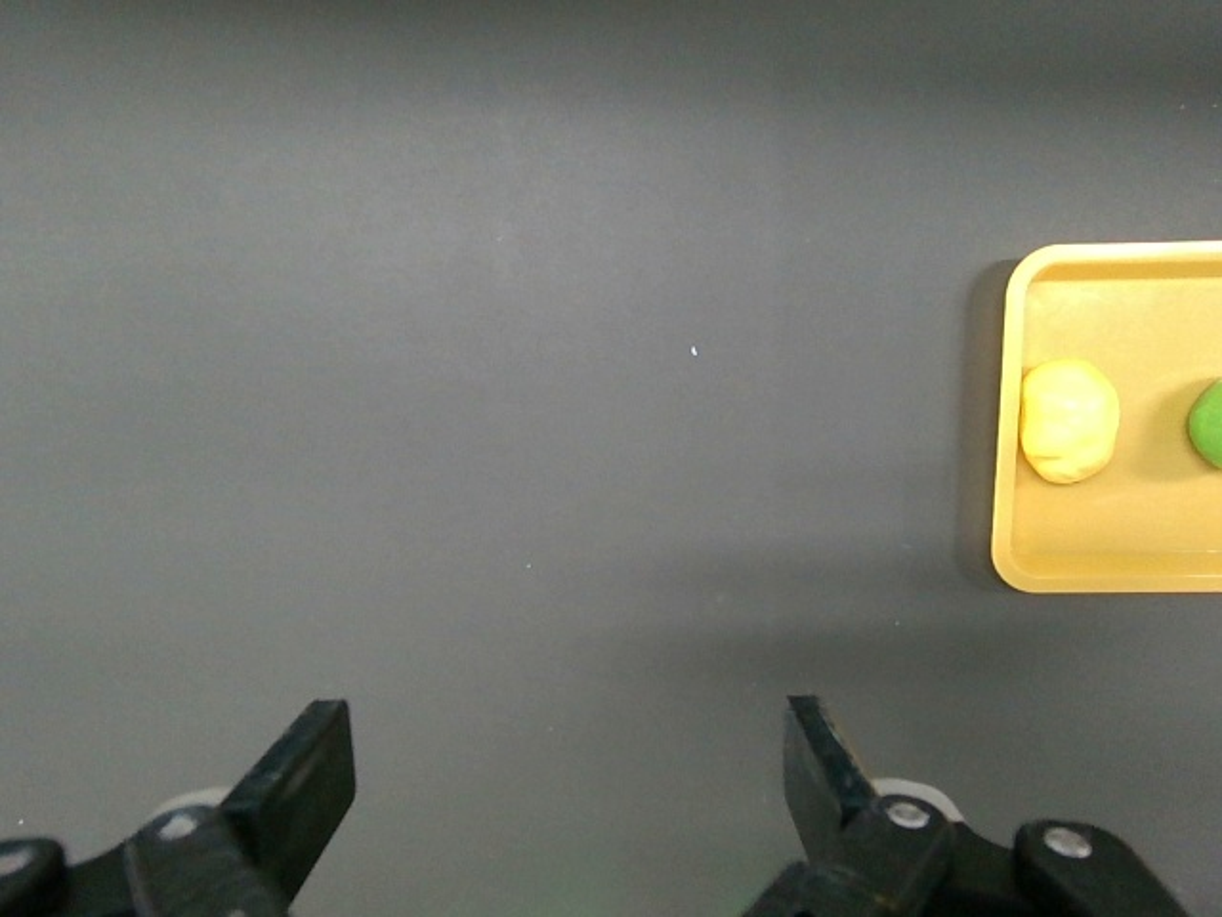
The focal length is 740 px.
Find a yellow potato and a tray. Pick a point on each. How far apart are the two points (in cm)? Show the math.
Yellow potato: pixel (1072, 402), depth ≈ 52.9 cm
Tray: pixel (1135, 310), depth ≈ 56.3 cm
Gap across the image ≈ 10.1 cm
Depth gap = 56.3 - 52.9 = 3.4 cm
Straight-line distance = sqrt(gap across the image^2 + depth gap^2) = sqrt(10.1^2 + 3.4^2) = 10.7 cm
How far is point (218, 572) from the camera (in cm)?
62.5
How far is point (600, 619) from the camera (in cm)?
61.8
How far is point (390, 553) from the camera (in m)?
0.62
